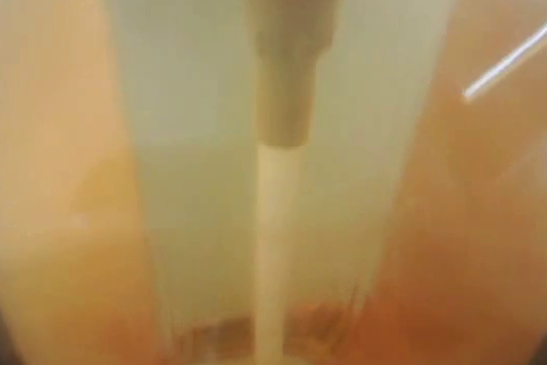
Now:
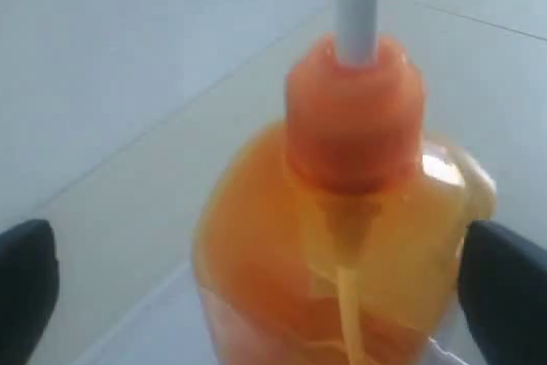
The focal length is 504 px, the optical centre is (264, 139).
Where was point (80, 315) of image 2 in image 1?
out of view
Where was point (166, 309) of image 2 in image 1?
out of view
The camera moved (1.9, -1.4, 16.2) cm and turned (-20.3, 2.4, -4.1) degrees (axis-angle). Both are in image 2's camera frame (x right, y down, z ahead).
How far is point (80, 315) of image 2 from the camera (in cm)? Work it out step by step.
Match in image 1: out of view, so can't triangulate
Estimated depth ~ 35.0 cm
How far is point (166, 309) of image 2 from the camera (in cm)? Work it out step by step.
Match in image 1: out of view, so can't triangulate
Estimated depth ~ 34.6 cm
